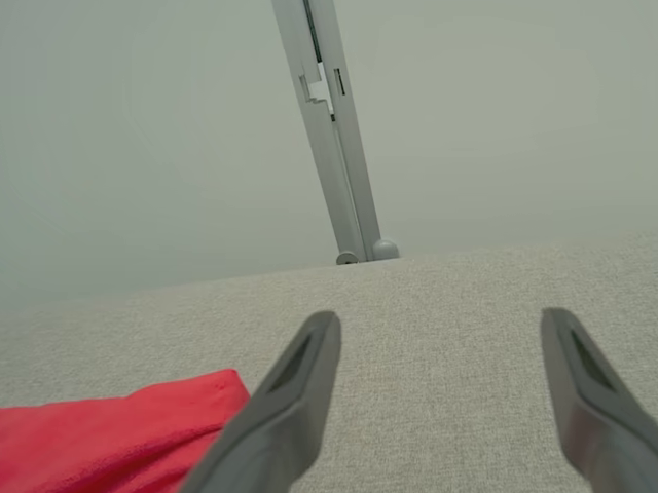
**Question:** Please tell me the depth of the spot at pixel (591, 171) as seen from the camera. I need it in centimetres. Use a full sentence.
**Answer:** Relative to the camera, the spot at pixel (591, 171) sits at a depth of 69.9 cm.

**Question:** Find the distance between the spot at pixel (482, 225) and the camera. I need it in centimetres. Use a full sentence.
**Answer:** Seen from the camera, the spot at pixel (482, 225) lies at a depth of 76.9 cm.

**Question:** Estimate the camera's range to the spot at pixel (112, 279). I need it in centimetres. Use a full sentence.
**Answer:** Looking through the camera, the spot at pixel (112, 279) is about 92.2 cm away.

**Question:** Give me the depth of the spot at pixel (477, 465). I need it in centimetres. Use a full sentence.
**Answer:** The distance from the camera to the spot at pixel (477, 465) comes out to 23.8 cm.

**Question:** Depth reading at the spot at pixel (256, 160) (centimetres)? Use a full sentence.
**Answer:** The spot at pixel (256, 160) has a depth from the camera of 78.6 cm.

